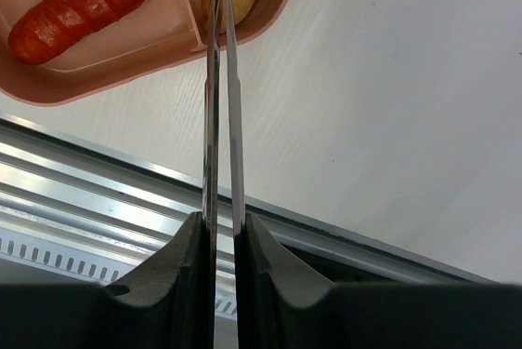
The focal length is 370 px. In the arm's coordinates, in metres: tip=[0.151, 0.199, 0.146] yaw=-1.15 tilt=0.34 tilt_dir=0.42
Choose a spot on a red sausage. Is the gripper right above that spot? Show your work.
Red sausage: at (93, 2)
Where the gripper would land: (225, 104)
Offset right in the image: about -0.073 m
Offset up in the image: about 0.073 m
Image right, in the arm's axes = (cos(yaw), sin(yaw)) = (cos(-1.15), sin(-1.15)) = (0.408, -0.913)
Image up, in the arm's axes = (-sin(yaw), cos(yaw)) = (0.913, 0.408)
Move = offset right * image right + offset up * image up = -0.073 * (0.408, -0.913) + 0.073 * (0.913, 0.408) = (0.037, 0.096) m
New position = tip + move = (0.151, 0.199) + (0.037, 0.096) = (0.188, 0.295) m
Distance to move = sqrt(0.037^2 + 0.096^2) = 0.103 m
Lined up (within 0.02 m)? 0.103 >= 0.02, so no
